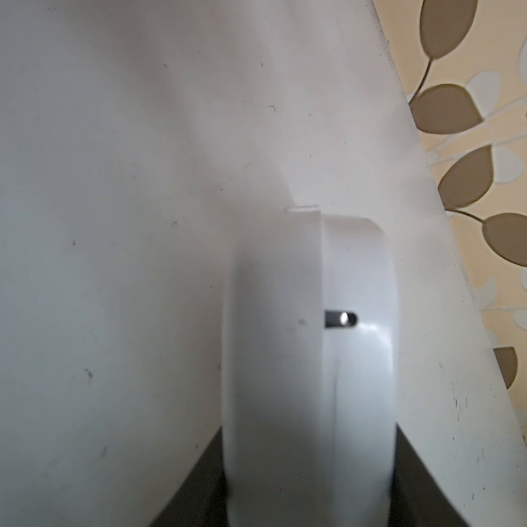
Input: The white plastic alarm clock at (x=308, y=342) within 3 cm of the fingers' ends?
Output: no
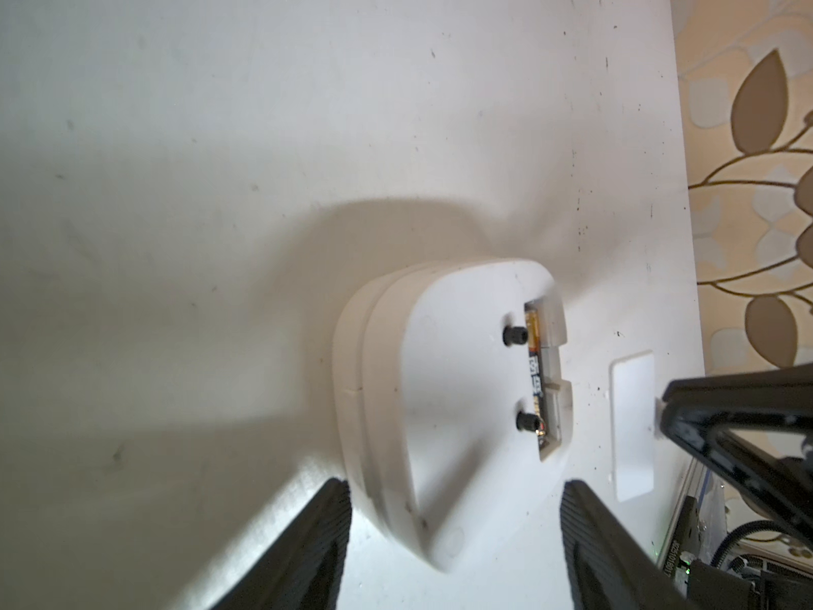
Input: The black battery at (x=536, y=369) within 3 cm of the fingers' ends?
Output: no
